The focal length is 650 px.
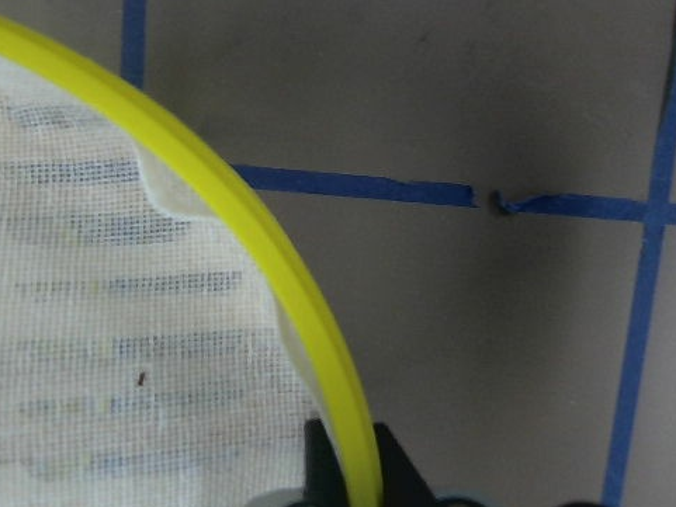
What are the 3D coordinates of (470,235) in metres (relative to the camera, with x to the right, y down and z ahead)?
(0.060, -0.008, 0.297)

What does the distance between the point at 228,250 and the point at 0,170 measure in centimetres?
5.7

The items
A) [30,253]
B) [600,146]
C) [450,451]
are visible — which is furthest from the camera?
[450,451]

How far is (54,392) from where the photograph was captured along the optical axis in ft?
0.504

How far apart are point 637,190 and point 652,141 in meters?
0.023

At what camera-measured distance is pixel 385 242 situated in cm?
29.5

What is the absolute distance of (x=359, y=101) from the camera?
0.925 ft

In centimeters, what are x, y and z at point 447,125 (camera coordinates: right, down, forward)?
(4.8, -5.7, 28.7)

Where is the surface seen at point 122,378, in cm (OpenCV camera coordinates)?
(-5.1, 3.0, 15.5)

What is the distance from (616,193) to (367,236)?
114 millimetres

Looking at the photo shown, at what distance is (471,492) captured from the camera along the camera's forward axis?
31.9cm

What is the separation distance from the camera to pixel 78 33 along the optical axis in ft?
0.877

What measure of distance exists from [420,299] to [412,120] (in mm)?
82

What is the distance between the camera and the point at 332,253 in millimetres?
294

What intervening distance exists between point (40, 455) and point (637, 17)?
28.3 cm

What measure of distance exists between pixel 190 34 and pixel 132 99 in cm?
17.2

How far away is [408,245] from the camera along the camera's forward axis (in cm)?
29.5

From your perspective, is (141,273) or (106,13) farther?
(106,13)

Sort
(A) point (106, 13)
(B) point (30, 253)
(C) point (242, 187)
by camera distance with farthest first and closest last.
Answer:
(A) point (106, 13) → (B) point (30, 253) → (C) point (242, 187)

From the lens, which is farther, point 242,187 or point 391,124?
point 391,124

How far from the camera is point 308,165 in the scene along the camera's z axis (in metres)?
0.285

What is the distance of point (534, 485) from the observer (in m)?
0.322

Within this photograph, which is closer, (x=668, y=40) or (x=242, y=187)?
(x=242, y=187)
